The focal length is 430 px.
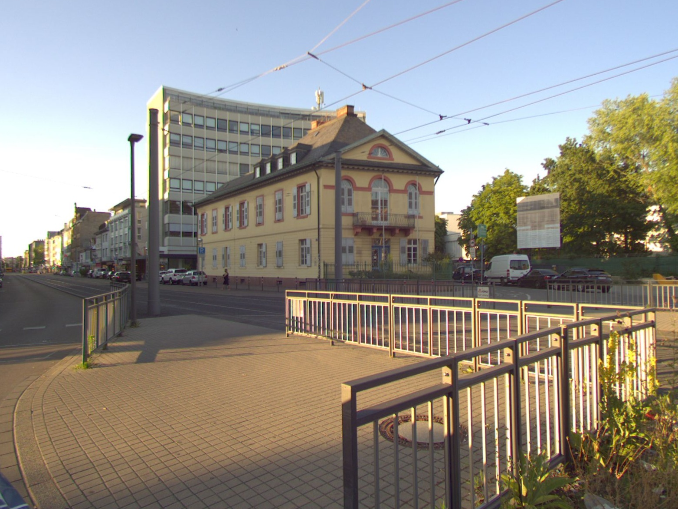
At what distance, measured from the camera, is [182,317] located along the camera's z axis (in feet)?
41.7

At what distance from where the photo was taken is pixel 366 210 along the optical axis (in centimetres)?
3226

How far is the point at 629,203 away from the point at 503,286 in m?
26.1

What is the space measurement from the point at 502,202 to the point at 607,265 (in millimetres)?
28479

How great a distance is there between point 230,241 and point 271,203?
9.15 metres

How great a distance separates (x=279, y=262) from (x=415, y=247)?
36.1 ft

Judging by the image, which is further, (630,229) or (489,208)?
(489,208)

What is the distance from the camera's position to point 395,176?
109 feet

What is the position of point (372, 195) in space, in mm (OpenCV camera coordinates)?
(2994, -5127, 38565)

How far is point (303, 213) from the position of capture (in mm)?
33952

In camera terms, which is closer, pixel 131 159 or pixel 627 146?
pixel 131 159

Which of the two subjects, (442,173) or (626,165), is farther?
(626,165)

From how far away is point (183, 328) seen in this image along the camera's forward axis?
34.0ft

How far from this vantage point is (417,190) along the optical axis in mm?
34281

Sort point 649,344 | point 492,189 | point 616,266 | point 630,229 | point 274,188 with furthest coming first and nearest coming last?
1. point 492,189
2. point 630,229
3. point 616,266
4. point 274,188
5. point 649,344

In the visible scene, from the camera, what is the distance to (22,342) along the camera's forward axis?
946 cm

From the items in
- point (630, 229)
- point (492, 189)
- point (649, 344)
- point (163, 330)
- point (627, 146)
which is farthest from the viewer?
point (492, 189)

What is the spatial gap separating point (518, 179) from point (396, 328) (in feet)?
243

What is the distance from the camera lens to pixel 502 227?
71979 mm

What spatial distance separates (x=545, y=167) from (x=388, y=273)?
42.0m

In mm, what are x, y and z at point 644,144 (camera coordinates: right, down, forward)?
(36451, -12712, 52714)

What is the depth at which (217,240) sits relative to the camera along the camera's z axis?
46329 mm

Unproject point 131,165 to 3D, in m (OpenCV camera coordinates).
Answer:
(-5.11, -2.14, 10.51)
